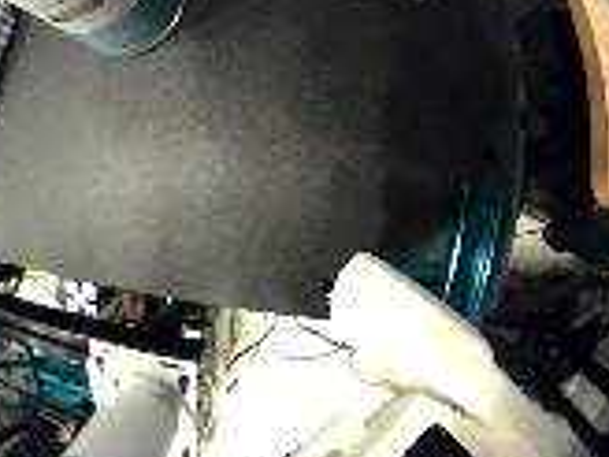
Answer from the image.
pixel (x=94, y=94) vs pixel (x=280, y=388) nearer	Pixel (x=94, y=94).
Distance (pixel (x=313, y=105), pixel (x=220, y=87))	53 mm.
direct distance pixel (x=410, y=109)–pixel (x=116, y=131)	177 mm.
camera range to pixel (x=313, y=105)	151 mm.
measured depth of pixel (x=220, y=87)	146 mm.
range to pixel (x=116, y=131)	145 mm.
